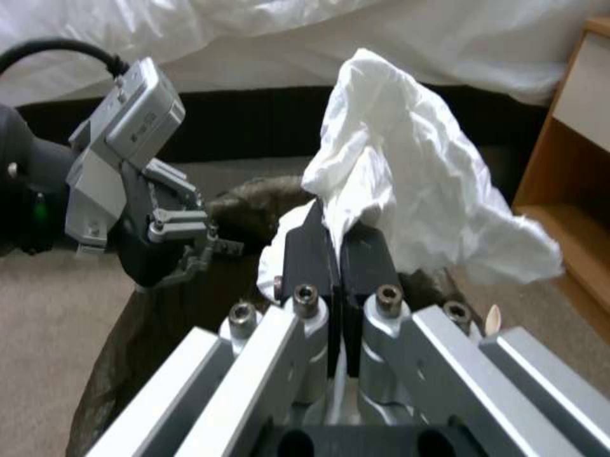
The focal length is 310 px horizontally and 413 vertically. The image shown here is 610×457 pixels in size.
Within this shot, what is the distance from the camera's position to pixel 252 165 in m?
0.719

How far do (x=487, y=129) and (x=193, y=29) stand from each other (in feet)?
2.365

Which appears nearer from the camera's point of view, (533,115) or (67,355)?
(67,355)

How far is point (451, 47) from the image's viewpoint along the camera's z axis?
0.647 meters

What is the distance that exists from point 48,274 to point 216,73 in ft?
1.885

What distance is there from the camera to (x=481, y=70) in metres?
0.679

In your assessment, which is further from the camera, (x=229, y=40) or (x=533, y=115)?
(x=533, y=115)

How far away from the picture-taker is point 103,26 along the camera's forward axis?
498mm

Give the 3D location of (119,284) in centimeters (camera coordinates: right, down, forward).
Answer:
(-45.3, 9.5, 74.5)

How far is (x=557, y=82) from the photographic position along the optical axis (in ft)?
2.305

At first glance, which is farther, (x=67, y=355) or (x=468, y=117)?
(x=468, y=117)

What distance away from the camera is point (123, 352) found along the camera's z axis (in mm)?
207

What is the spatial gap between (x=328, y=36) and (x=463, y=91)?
361mm

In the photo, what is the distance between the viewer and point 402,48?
63.4 cm

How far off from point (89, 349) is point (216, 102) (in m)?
0.467

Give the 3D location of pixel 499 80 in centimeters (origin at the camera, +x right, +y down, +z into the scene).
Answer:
(43.6, -25.8, 69.1)

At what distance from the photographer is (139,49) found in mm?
532

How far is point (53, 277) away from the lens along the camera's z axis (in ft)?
2.436

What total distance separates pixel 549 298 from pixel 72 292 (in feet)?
3.745

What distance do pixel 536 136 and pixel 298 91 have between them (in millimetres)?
671

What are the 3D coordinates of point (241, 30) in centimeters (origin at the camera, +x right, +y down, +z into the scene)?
(-11.2, -26.4, 53.7)
